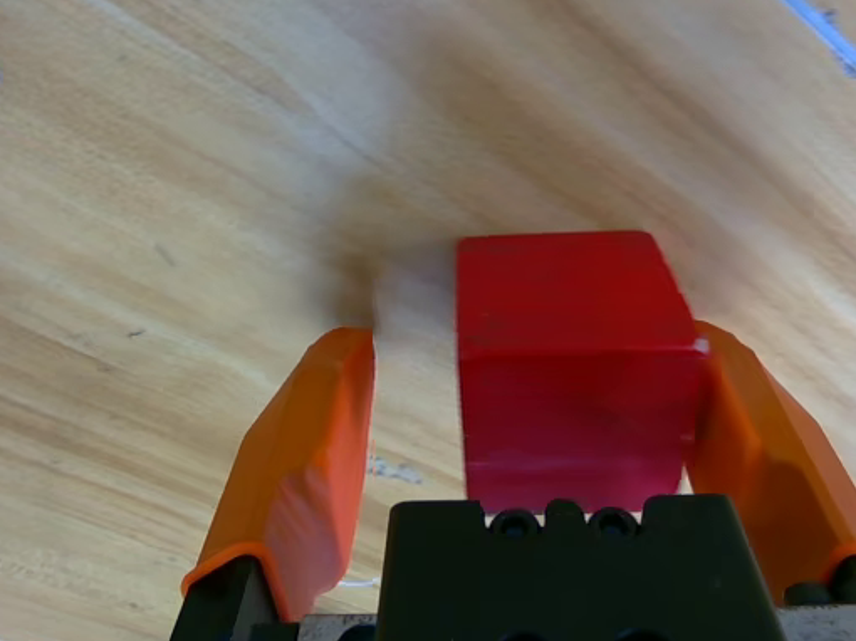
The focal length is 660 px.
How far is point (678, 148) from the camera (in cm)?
12.7
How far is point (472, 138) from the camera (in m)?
0.125
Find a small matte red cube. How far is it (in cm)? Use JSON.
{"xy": [578, 348], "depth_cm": 10.3}
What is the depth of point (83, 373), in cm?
15.5
